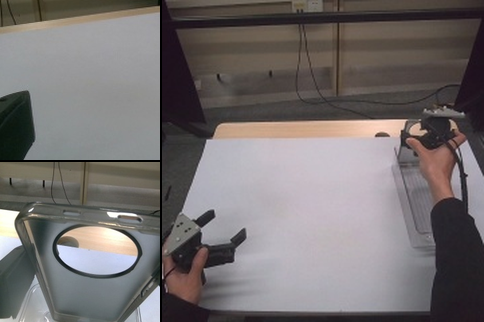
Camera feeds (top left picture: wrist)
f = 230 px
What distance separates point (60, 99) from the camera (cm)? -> Estimated at 25.3 centimeters.
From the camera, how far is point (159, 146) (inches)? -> Approximately 7.4 inches.
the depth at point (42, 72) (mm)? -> Maybe 300 millimeters.
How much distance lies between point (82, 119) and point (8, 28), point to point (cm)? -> The distance is about 33.2 centimeters.
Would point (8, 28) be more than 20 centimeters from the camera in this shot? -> yep
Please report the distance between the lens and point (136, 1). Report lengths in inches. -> 70.1 inches, roughly.
